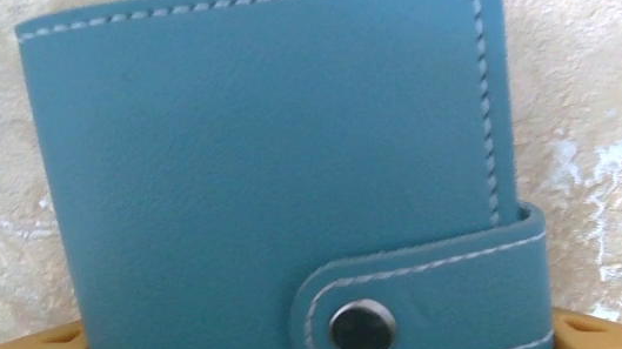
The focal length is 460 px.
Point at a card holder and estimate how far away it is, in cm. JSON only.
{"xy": [305, 247], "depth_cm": 6.5}
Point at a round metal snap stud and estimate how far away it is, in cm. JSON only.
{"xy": [362, 328], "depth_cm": 6.4}
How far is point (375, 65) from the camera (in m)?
0.06
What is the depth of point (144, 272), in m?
0.07
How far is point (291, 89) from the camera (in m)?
0.06
